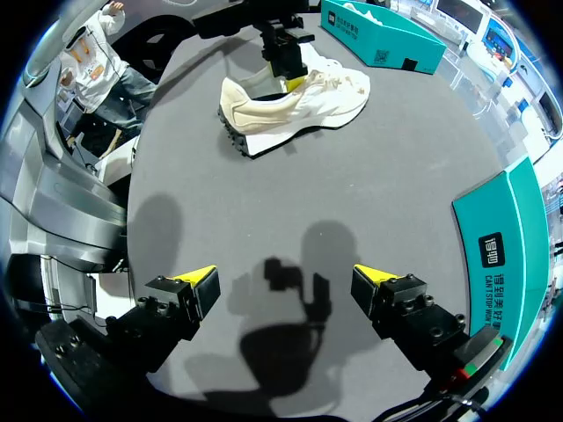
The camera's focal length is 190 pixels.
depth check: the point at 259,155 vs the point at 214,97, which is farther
It's the point at 214,97.
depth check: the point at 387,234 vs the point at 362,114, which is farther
It's the point at 362,114.
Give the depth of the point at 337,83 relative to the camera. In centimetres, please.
24.9 cm from the camera.
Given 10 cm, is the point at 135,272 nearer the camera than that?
No
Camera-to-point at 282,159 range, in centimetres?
Estimated at 28.8 cm.
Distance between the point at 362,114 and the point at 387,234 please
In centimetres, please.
My estimate is 22.8 cm.
